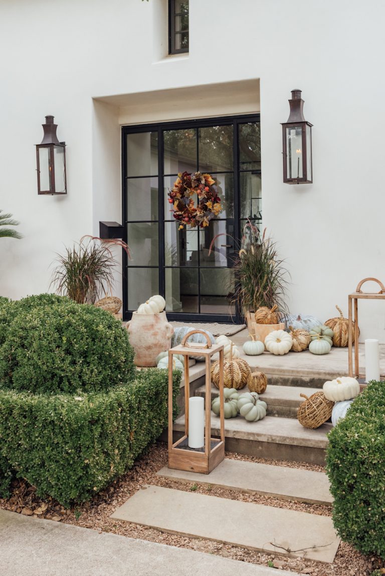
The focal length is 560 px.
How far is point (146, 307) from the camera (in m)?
4.566
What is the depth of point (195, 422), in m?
3.314
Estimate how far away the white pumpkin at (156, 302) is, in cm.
462.5
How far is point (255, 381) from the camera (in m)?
3.998
